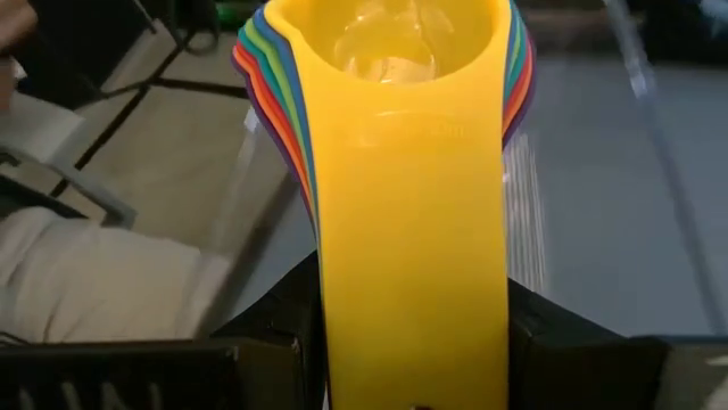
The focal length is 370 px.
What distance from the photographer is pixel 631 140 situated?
231 millimetres

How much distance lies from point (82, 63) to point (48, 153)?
176.9 cm

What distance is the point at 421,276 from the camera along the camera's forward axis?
75 mm

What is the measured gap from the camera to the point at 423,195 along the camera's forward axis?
75mm

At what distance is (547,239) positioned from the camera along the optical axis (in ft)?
0.693

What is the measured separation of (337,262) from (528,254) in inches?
6.57

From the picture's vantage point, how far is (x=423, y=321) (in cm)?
7.5

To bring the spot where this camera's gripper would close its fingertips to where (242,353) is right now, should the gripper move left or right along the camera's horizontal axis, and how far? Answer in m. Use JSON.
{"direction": "left", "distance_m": 0.024}

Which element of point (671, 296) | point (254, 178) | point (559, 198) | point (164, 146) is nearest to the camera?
point (671, 296)

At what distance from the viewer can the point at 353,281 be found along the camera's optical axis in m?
0.076

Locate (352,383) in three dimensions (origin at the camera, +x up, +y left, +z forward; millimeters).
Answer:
(-37, 2, 76)

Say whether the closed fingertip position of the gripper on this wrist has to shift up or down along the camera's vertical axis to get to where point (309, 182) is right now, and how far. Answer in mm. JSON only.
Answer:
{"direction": "up", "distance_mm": 24}

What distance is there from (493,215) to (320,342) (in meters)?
0.044

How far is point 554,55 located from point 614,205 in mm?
136

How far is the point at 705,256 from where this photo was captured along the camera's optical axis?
188mm

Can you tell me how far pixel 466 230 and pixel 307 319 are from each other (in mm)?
36

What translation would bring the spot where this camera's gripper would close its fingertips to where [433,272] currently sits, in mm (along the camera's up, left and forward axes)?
(5, -4, -34)

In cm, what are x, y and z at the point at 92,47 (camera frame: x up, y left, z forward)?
(82.7, 140.1, 190.6)

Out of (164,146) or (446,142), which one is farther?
(164,146)

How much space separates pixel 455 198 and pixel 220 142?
65.42 inches

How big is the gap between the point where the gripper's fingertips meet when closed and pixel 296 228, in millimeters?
155

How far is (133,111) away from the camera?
1.876 metres

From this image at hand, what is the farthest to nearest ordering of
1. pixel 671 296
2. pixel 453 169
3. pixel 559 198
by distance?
pixel 559 198, pixel 671 296, pixel 453 169

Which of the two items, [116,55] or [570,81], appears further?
[116,55]

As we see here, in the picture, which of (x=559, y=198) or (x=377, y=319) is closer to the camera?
(x=377, y=319)

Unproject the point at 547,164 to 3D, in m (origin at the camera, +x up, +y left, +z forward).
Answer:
(0.027, -0.119, 0.236)

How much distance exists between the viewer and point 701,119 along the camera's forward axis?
22.7 centimetres
